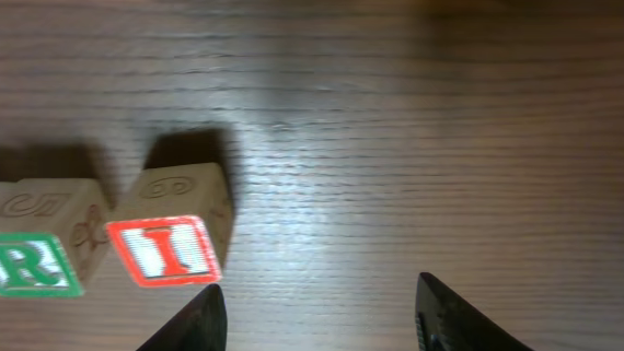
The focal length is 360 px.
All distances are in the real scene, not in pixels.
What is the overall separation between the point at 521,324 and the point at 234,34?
0.643ft

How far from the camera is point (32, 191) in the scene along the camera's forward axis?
0.12 m

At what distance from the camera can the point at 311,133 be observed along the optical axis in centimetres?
12.3

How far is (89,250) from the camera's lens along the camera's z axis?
124 mm

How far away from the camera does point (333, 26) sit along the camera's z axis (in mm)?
105

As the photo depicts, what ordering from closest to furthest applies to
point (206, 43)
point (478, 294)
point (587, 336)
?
point (206, 43) < point (478, 294) < point (587, 336)

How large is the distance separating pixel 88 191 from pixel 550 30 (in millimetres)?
161

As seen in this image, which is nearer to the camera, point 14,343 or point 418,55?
point 418,55

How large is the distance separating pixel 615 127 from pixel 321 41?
0.11 metres

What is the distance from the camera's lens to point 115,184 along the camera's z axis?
133mm

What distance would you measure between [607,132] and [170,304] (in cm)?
19.6

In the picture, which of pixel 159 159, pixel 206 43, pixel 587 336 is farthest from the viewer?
pixel 587 336

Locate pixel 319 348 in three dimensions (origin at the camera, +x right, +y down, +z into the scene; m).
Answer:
(0.004, 0.095, 0.193)

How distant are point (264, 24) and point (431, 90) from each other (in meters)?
0.06

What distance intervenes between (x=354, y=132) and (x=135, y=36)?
0.07m

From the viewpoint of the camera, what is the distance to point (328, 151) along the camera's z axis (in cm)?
12.7

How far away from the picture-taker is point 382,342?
19.1 centimetres

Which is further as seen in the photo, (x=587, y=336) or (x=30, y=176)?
(x=587, y=336)

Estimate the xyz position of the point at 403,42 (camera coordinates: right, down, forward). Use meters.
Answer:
(0.028, -0.040, 0.108)

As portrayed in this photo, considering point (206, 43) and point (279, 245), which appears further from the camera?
point (279, 245)

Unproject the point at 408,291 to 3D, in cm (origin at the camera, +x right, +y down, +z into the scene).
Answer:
(4.6, 5.5, 16.9)

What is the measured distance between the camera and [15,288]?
11.9cm

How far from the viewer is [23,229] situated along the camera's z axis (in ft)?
0.35
